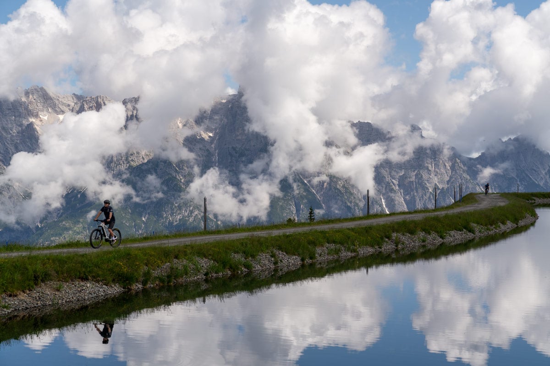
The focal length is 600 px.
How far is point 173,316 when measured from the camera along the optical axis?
32.1 meters

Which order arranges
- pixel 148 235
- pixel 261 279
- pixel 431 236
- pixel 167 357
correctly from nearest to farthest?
pixel 167 357, pixel 261 279, pixel 148 235, pixel 431 236

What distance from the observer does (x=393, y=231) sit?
7281 centimetres

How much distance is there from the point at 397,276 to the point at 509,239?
123 feet

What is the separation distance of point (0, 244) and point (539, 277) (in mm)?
43298

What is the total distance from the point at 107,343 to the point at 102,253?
1494cm

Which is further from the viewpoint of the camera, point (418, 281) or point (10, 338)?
point (418, 281)

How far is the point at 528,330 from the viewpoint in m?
30.1

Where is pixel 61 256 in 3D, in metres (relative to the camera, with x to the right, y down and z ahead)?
(-13.53, 4.69, 37.78)

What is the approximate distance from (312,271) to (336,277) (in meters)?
3.60

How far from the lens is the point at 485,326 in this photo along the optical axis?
101 feet

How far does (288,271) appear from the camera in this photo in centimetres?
4972

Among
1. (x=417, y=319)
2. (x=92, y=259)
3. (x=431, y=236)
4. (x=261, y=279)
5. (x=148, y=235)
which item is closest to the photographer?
(x=417, y=319)

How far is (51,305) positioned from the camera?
34094mm

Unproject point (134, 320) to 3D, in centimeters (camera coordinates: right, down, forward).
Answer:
(-737, 720, 3123)

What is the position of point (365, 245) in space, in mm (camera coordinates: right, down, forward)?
(9898, 6806, 64812)

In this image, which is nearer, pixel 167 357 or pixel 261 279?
pixel 167 357

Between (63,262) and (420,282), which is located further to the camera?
(420,282)

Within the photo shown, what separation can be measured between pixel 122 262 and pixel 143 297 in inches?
147

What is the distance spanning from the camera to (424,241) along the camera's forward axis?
73875 mm

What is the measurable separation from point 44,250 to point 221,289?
13.9 m

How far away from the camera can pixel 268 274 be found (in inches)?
1891

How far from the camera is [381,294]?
130ft
